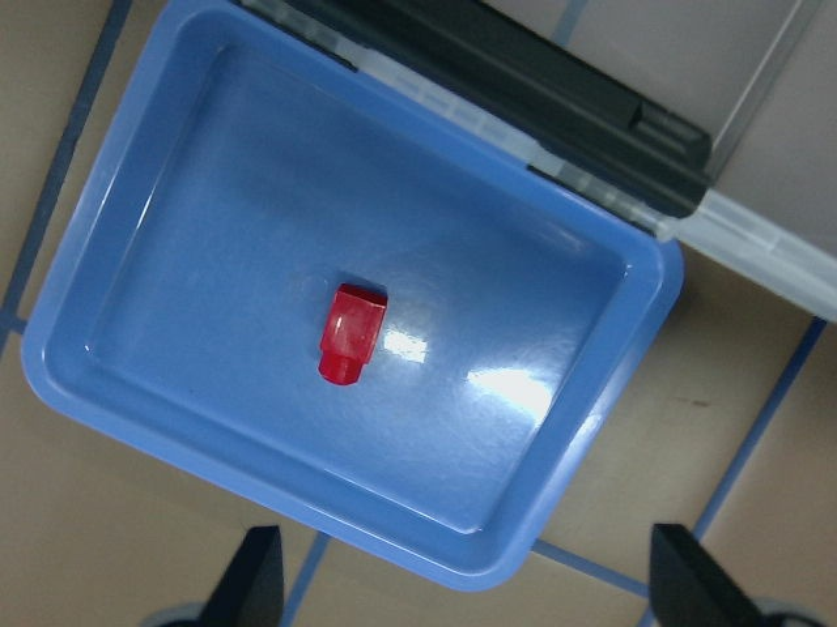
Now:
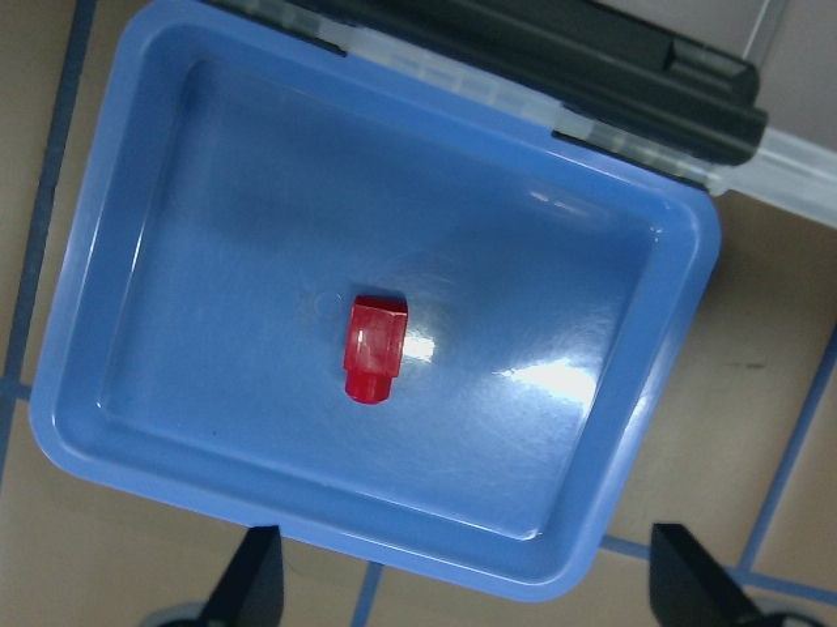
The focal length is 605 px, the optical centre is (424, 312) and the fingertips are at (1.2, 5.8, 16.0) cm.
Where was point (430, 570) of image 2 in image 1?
[374, 548]
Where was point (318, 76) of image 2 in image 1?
[336, 76]
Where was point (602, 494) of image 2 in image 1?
[540, 500]
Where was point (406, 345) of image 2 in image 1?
[381, 335]
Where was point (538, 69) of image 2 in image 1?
[518, 110]
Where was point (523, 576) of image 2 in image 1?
[458, 566]
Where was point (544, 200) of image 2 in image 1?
[528, 222]
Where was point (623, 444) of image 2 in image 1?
[566, 457]
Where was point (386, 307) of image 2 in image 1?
[367, 298]
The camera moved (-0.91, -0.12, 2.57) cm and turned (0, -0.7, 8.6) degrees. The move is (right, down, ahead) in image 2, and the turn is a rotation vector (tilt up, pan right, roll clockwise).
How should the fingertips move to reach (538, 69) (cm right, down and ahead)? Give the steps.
Same point in image 1: (518, 110)
Lens distortion: small
Corrected for the turn = (518, 110) rotated by (0, 0.7, -8.6) degrees = (494, 97)
Shift in x = 494 − 538 = -44 px
Pixels from centre = 494 − 424 = 70 px
Depth = (focal length × move right − pixels from centre × move ahead) ÷ shift = (605 × (-0.91) − 70 × 2.57) ÷ (-44) = (-550.55 − 179.9) ÷ (-44) = -730.45 ÷ (-44) = 16.6 cm
Right of the camera = (x − centre x) × depth ÷ focal length = (538 − 424) × 16.6 ÷ 605 = 3.1 cm
Down from the camera = (y − centre y) × depth ÷ focal length = (69 − 312) × 16.6 ÷ 605 = -6.7 cm
From the fingertips = (right, down, depth) − fingertips = (3.1, -6.7, 16.6) − (1.2, 5.8, 16.0) = (1.9, -12.5, 0.6) cm
Would closing now pinch that exact spot? no
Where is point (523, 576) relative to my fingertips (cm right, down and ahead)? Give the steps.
Same point in image 1: (458, 566)
Lens distortion: small
Corrected for the turn = (458, 566) rotated by (0, 0.7, -8.6) degrees = (503, 558)
Shift in x = 503 − 523 = -20 px
Pixels from centre = 503 − 424 = 79 px
Depth = (focal length × move right − pixels from centre × move ahead) ÷ shift = (605 × (-0.91) − 79 × 2.57) ÷ (-20) = (-550.55 − 203.03) ÷ (-20) = -753.58 ÷ (-20) = 37.7 cm
Right of the camera = (x − centre x) × depth ÷ focal length = (523 − 424) × 37.7 ÷ 605 = 6.2 cm
Down from the camera = (y − centre y) × depth ÷ focal length = (576 − 312) × 37.7 ÷ 605 = 16.5 cm
From the fingertips = (right, down, depth) − fingertips = (6.2, 16.5, 37.7) − (1.2, 5.8, 16.0) = (5.0, 10.7, 21.7) cm
Would closing now pinch that exact spot? no
